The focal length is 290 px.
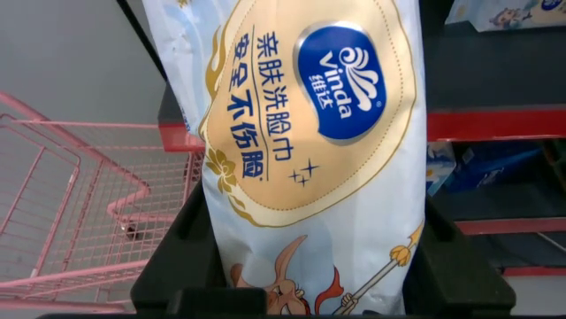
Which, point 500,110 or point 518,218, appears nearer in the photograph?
point 500,110

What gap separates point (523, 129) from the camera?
372 millimetres

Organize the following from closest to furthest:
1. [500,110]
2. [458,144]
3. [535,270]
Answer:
[500,110] → [458,144] → [535,270]

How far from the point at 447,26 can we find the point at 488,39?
2.37 inches

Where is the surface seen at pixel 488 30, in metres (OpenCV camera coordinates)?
(0.307, -0.205, 0.433)

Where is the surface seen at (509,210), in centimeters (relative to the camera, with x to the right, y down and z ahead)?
(56.0, 10.2, 72.0)

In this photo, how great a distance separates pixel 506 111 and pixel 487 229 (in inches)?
18.61

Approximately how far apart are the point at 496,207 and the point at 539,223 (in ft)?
0.338

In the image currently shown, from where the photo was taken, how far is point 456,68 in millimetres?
397

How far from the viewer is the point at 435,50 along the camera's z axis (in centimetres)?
41.6

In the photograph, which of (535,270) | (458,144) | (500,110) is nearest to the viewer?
(500,110)

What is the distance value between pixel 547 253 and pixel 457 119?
1033 mm

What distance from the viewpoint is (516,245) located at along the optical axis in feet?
3.430

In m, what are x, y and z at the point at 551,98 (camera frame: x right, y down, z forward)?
(0.334, -0.087, 0.364)

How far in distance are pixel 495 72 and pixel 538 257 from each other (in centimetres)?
97.9

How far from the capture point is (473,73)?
0.391 metres

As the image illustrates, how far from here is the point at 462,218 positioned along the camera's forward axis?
71.5 cm

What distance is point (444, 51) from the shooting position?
0.414 meters

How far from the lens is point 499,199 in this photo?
0.736 meters

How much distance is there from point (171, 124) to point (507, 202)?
80.1 centimetres

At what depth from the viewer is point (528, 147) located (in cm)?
63.4

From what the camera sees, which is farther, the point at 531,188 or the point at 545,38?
the point at 531,188

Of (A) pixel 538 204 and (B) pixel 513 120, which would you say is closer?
(B) pixel 513 120
